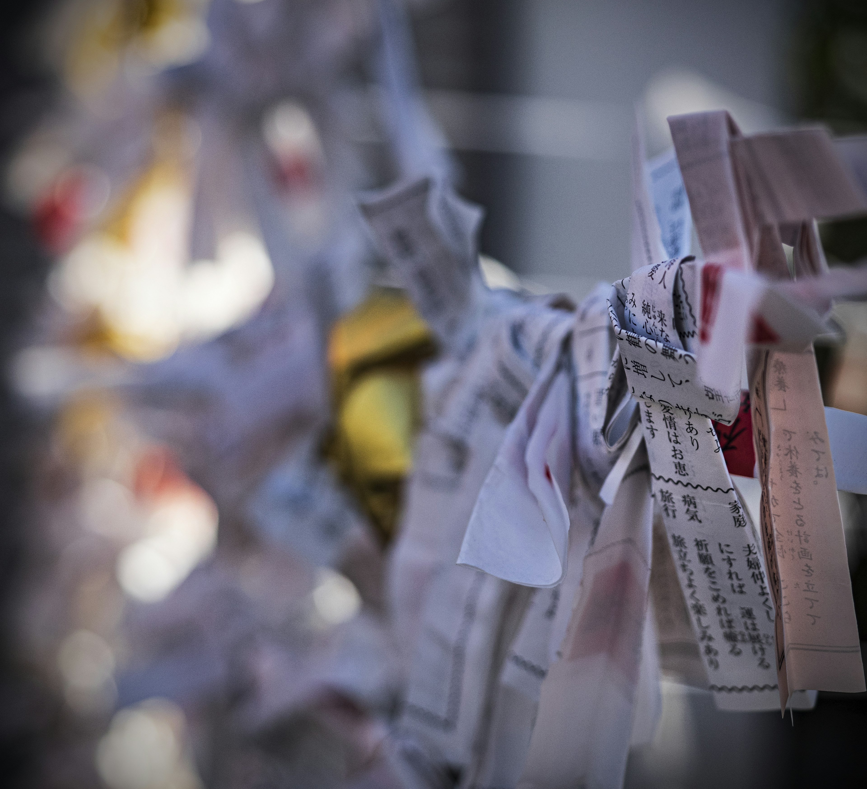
[request] Any idea how wide the paper curled end at (x=527, y=491) is? Measure in centimetres.
[reply] 1.8
[request] Any idea how wide the paper with creases at (x=697, y=504) is? Measure in centimetres.
[reply] 1.7
[request] How long is the paper curled end at (x=527, y=491) please? Measure in centimetres.
[reply] 5.3
